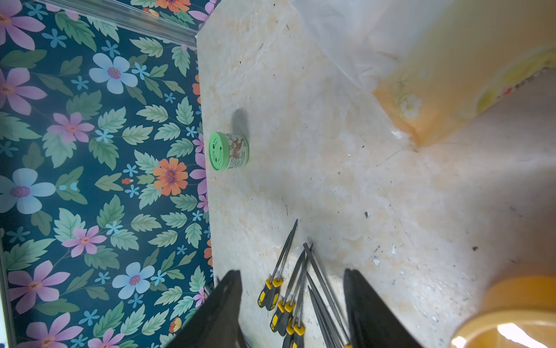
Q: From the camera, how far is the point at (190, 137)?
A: Its depth is about 620 mm.
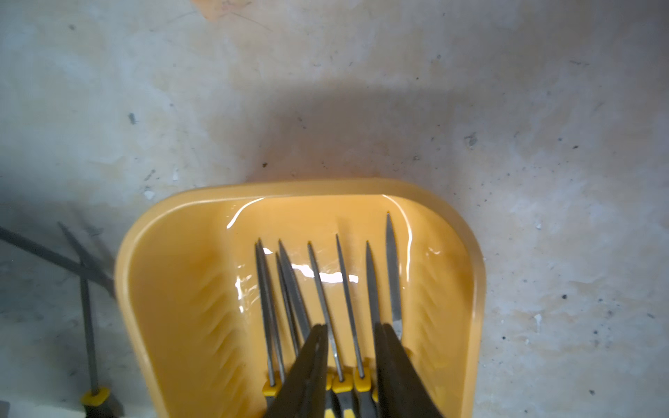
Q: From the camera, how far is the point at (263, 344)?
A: Its depth is about 186 mm.
